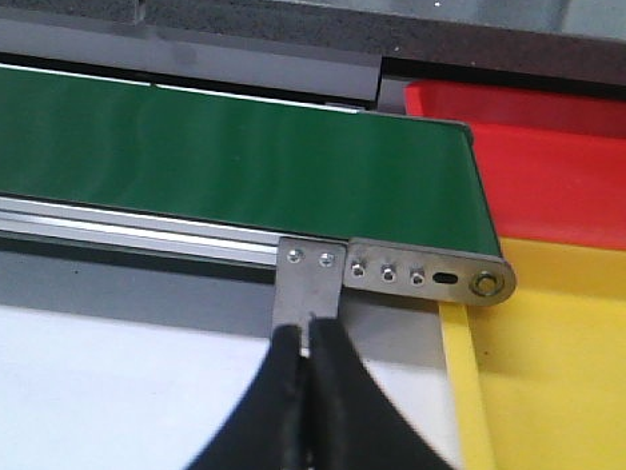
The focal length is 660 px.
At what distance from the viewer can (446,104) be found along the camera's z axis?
608mm

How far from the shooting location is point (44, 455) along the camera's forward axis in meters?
0.287

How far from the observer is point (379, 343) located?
36.2cm

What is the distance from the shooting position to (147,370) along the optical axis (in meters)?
0.330

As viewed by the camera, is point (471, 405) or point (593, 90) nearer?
point (471, 405)

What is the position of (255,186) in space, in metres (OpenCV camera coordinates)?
(-0.031, -0.026, 0.351)

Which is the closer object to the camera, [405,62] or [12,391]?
[12,391]

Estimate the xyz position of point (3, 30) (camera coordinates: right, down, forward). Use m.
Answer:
(-0.293, -0.194, 0.611)

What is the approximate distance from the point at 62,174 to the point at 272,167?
11.2cm

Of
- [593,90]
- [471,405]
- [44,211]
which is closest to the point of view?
[471,405]

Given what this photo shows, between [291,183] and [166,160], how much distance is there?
0.234 feet

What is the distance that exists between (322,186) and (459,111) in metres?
0.298

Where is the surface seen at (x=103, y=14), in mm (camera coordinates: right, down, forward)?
(-189, -199, 583)

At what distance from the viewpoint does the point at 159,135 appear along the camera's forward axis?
0.386 m

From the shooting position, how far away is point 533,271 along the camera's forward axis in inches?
16.05

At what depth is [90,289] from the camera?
0.374 meters

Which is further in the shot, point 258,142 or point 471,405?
point 258,142

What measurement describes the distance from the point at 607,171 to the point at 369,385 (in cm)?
52.9

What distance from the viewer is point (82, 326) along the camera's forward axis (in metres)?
0.350

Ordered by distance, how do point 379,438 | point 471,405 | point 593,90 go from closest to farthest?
1. point 379,438
2. point 471,405
3. point 593,90

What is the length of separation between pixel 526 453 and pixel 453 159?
0.555 feet

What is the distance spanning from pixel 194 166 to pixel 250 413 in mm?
289

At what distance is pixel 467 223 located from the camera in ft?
1.115
